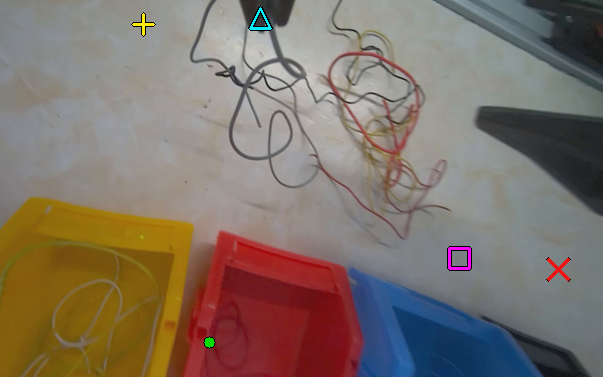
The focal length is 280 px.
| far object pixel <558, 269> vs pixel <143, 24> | Pixel <558, 269>. |
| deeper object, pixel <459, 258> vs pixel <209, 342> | Pixel <459, 258>. |
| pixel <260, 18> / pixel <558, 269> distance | 0.471 metres. |
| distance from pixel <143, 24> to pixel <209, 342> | 0.276 metres. |
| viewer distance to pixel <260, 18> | 0.085 metres. |
